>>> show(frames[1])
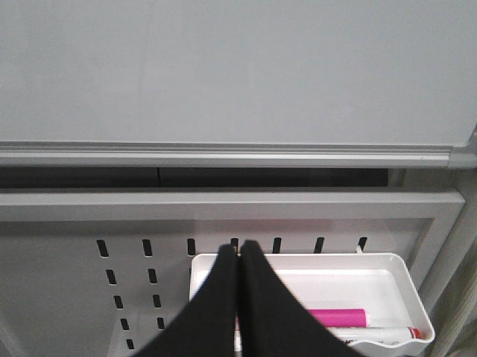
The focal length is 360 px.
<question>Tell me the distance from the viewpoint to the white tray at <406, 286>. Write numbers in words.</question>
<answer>three hundred thirty-five millimetres</answer>
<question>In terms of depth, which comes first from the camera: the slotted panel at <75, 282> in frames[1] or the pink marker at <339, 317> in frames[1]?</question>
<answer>the pink marker</answer>
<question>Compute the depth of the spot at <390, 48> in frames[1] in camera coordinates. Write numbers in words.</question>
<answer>two hundred forty-five millimetres</answer>
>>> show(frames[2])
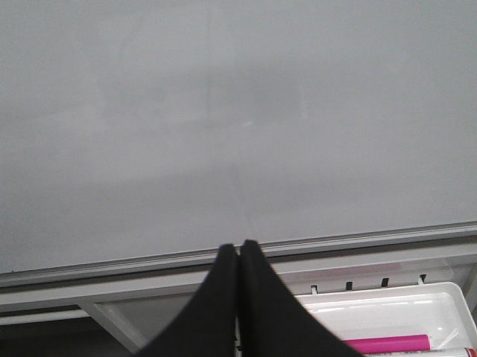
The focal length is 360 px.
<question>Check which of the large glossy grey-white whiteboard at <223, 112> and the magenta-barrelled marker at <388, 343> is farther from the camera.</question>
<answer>the magenta-barrelled marker</answer>
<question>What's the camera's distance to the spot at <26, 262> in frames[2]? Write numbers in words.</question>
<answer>three hundred sixty-four millimetres</answer>
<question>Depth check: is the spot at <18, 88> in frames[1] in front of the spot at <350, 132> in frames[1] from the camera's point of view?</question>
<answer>yes</answer>
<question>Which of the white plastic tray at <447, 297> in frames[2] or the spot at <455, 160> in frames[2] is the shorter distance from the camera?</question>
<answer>the spot at <455, 160> in frames[2]</answer>
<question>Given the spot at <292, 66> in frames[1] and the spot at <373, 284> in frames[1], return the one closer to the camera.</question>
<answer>the spot at <292, 66> in frames[1]</answer>
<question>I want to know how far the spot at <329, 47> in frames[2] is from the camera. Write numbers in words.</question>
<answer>two hundred twenty-four millimetres</answer>
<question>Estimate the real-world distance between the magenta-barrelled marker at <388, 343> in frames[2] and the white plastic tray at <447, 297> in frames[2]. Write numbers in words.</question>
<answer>ninety-one millimetres</answer>
